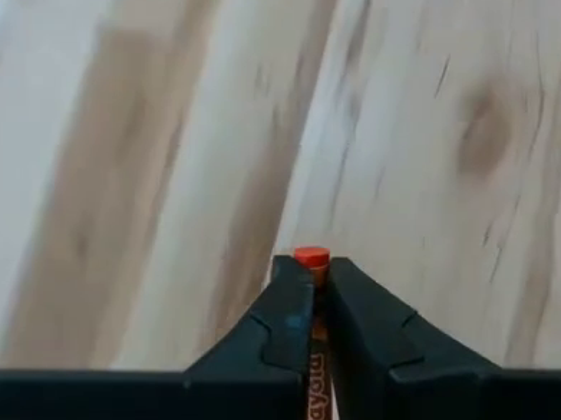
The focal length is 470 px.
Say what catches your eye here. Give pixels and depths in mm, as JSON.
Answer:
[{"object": "orange crayon", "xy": [312, 261], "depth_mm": 100}]

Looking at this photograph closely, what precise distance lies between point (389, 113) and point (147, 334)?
120 millimetres

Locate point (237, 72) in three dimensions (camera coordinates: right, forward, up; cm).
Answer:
(-1.7, 17.7, 5.3)

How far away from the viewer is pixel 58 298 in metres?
0.169

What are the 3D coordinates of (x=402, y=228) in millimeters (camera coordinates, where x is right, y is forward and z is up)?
(44, 170, -7)

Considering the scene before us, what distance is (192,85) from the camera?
177mm

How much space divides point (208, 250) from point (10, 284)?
0.244 ft

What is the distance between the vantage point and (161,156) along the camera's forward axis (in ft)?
0.571

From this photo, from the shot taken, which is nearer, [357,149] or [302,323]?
[302,323]

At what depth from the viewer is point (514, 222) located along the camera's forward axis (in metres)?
0.169

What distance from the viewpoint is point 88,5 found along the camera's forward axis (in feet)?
0.594

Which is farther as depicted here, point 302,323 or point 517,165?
point 517,165

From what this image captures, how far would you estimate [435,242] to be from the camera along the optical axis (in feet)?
0.555

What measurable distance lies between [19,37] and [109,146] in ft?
0.194

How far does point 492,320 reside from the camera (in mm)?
166

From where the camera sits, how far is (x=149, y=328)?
16.7 centimetres
